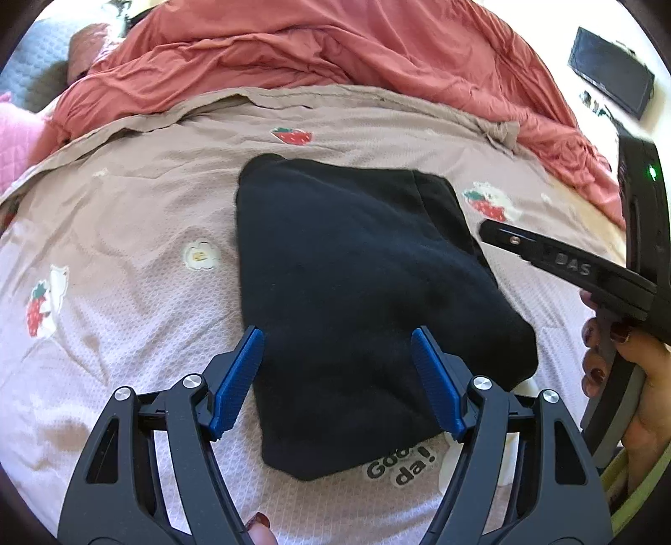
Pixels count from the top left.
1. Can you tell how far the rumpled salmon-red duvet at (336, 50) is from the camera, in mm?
406 millimeters
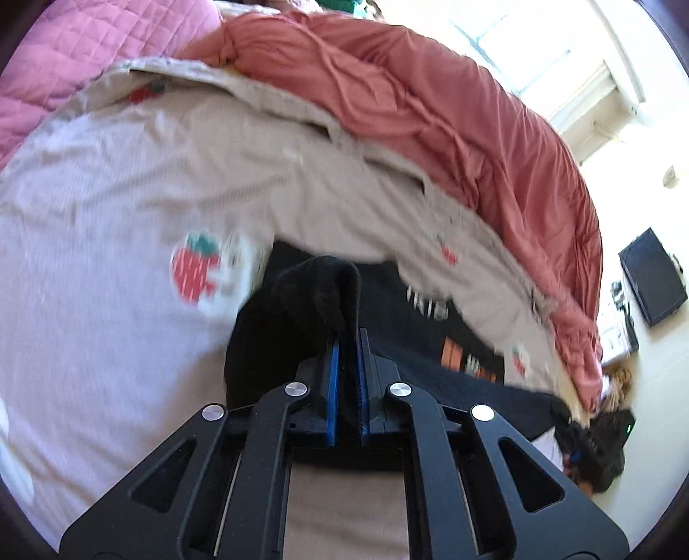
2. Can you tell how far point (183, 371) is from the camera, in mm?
159 millimeters
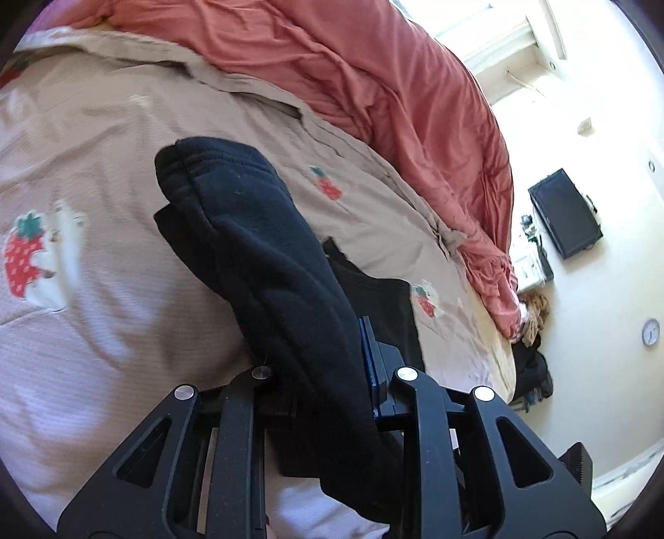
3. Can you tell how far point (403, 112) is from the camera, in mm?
506 millimeters
